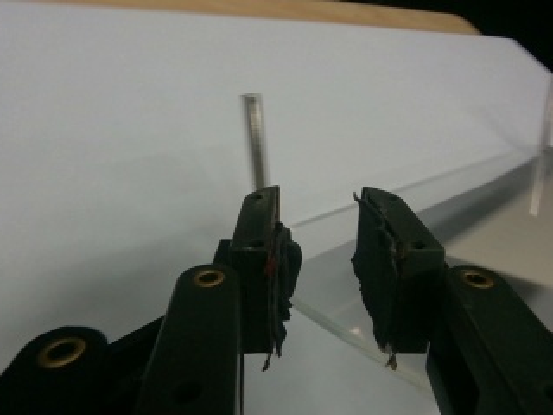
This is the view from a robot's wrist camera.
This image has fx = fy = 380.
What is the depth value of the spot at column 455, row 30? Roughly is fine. 0.53m
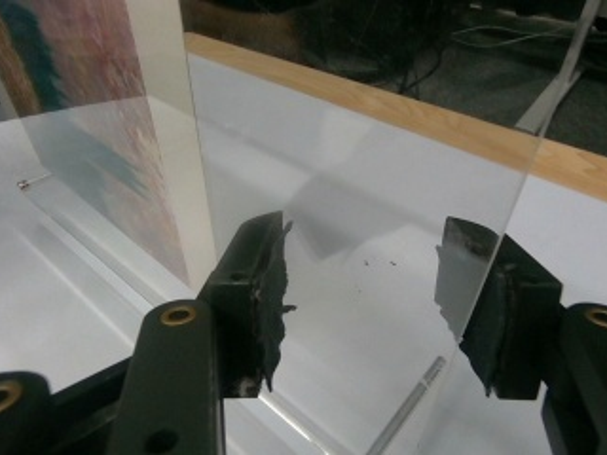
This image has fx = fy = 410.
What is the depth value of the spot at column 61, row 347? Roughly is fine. 0.26m
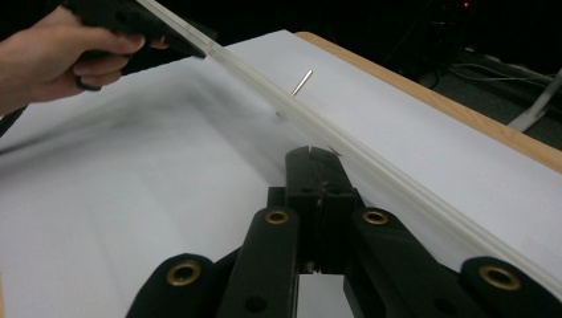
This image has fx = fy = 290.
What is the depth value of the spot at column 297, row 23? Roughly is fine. 1.47m
